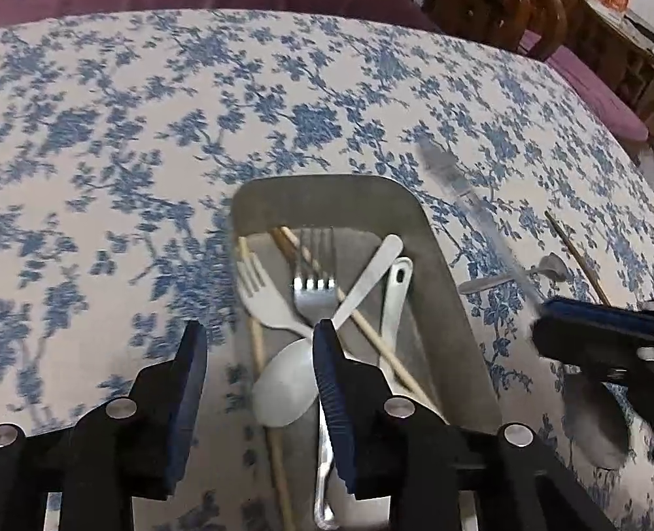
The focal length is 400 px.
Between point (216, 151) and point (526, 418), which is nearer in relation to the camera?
point (526, 418)

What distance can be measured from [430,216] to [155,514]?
0.292 meters

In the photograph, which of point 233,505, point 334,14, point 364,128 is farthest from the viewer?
point 334,14

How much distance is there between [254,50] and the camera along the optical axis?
16.67 inches

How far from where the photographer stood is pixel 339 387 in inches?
3.77

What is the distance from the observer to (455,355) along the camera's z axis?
23.1cm

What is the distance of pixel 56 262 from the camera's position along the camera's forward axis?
22.6 centimetres

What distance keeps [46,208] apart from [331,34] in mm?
435

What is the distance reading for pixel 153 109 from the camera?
12.93 inches

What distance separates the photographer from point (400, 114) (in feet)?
1.342

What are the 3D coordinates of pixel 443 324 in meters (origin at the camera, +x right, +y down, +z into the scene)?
(0.073, 0.037, 0.243)

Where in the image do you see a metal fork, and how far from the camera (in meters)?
(313, 291), 0.250 meters

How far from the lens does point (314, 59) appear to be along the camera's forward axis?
0.440m

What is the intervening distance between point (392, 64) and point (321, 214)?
317 millimetres

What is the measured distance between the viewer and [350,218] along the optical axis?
0.287 metres

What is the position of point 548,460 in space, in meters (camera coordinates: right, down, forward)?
(0.048, 0.041, 0.068)

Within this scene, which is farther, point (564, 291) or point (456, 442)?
point (564, 291)

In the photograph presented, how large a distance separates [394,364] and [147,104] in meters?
0.311

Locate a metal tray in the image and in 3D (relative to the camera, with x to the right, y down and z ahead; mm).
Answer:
(442, 270), at (71, 4, 240)
